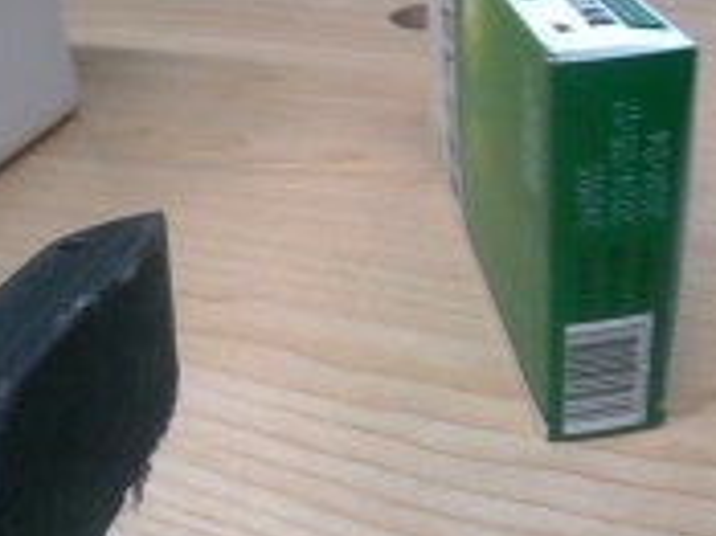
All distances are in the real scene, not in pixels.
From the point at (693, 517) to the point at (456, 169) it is 127 mm.
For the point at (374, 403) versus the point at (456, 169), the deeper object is the point at (456, 169).
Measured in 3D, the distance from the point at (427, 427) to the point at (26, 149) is 219 mm.
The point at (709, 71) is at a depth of 374 mm.
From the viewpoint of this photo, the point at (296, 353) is 235 mm away.
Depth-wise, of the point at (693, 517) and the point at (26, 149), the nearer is the point at (693, 517).
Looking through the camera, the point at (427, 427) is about 208 mm away.
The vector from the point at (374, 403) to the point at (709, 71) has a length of 247 mm.
